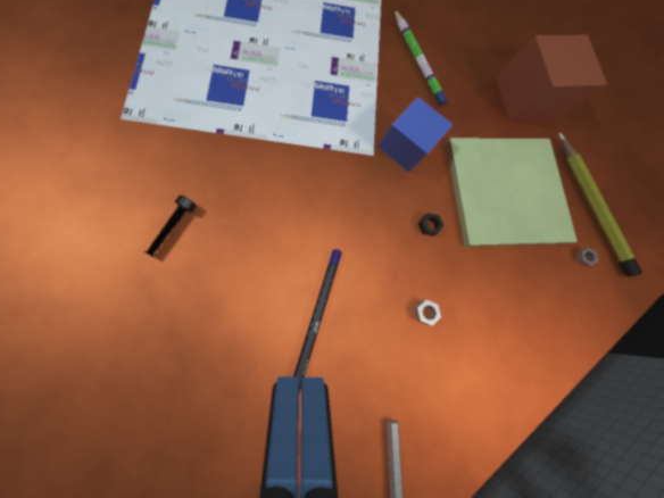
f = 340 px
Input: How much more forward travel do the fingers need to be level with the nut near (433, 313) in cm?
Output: Around 13.4 centimetres to go.
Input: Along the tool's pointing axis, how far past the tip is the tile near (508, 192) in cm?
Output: Estimated 19.1 centimetres.
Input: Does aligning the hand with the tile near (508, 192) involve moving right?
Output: yes
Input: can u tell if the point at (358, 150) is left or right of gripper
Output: From what I can see, right.
